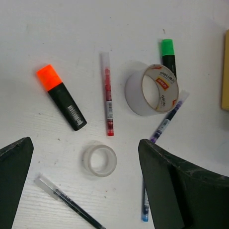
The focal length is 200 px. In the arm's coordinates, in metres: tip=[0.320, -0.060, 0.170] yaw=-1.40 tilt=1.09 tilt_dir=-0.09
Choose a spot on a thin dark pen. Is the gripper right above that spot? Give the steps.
Thin dark pen: pixel (70, 203)
Where the gripper would land: (43, 146)
Gap right in the image: about 0.042 m
Gap up in the image: about -0.083 m
Image right, in the arm's axes = (cos(yaw), sin(yaw)) = (cos(-1.40), sin(-1.40)) = (0.170, -0.985)
Image up, in the arm's axes = (-sin(yaw), cos(yaw)) = (0.985, 0.170)
Move = gap right * image right + gap up * image up = 0.042 * (0.170, -0.985) + (-0.083) * (0.985, 0.170) = (-0.075, -0.055) m
New position = tip + move = (0.320, -0.060) + (-0.075, -0.055) = (0.245, -0.115) m
Length of the move = sqrt((-0.075)^2 + (-0.055)^2) = 0.093 m
Lined up (within 0.02 m)? 0.093 >= 0.02, so no
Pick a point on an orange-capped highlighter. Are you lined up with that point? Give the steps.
Orange-capped highlighter: pixel (60, 96)
Where the gripper would land: (43, 146)
Gap right in the image: about 0.018 m
Gap up in the image: about 0.072 m
Image right, in the arm's axes = (cos(yaw), sin(yaw)) = (cos(-1.40), sin(-1.40)) = (0.170, -0.985)
Image up, in the arm's axes = (-sin(yaw), cos(yaw)) = (0.985, 0.170)
Move = gap right * image right + gap up * image up = 0.018 * (0.170, -0.985) + 0.072 * (0.985, 0.170) = (0.074, -0.005) m
New position = tip + move = (0.320, -0.060) + (0.074, -0.005) = (0.394, -0.065) m
Length of the move = sqrt(0.074^2 + (-0.005)^2) = 0.074 m
Lined up (within 0.02 m)? 0.074 >= 0.02, so no
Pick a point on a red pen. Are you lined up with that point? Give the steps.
Red pen: pixel (107, 99)
Where the gripper would land: (43, 146)
Gap right in the image: about 0.100 m
Gap up in the image: about 0.077 m
Image right, in the arm's axes = (cos(yaw), sin(yaw)) = (cos(-1.40), sin(-1.40)) = (0.170, -0.985)
Image up, in the arm's axes = (-sin(yaw), cos(yaw)) = (0.985, 0.170)
Move = gap right * image right + gap up * image up = 0.100 * (0.170, -0.985) + 0.077 * (0.985, 0.170) = (0.093, -0.085) m
New position = tip + move = (0.320, -0.060) + (0.093, -0.085) = (0.413, -0.145) m
Length of the move = sqrt(0.093^2 + (-0.085)^2) = 0.126 m
Lined up (within 0.02 m)? 0.126 >= 0.02, so no
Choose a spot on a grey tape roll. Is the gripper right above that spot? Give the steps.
Grey tape roll: pixel (152, 90)
Where the gripper would land: (43, 146)
Gap right in the image: about 0.202 m
Gap up in the image: about 0.109 m
Image right, in the arm's axes = (cos(yaw), sin(yaw)) = (cos(-1.40), sin(-1.40)) = (0.170, -0.985)
Image up, in the arm's axes = (-sin(yaw), cos(yaw)) = (0.985, 0.170)
Move = gap right * image right + gap up * image up = 0.202 * (0.170, -0.985) + 0.109 * (0.985, 0.170) = (0.142, -0.180) m
New position = tip + move = (0.320, -0.060) + (0.142, -0.180) = (0.462, -0.240) m
Length of the move = sqrt(0.142^2 + (-0.180)^2) = 0.229 m
Lined up (within 0.02 m)? 0.229 >= 0.02, so no
